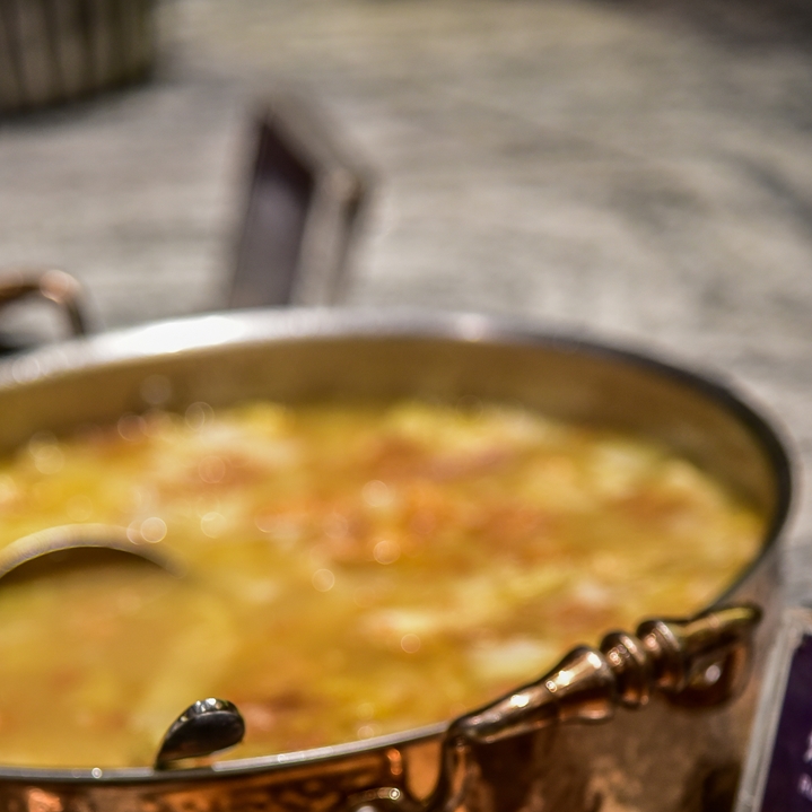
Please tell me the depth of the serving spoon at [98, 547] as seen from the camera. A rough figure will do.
about 83 centimetres
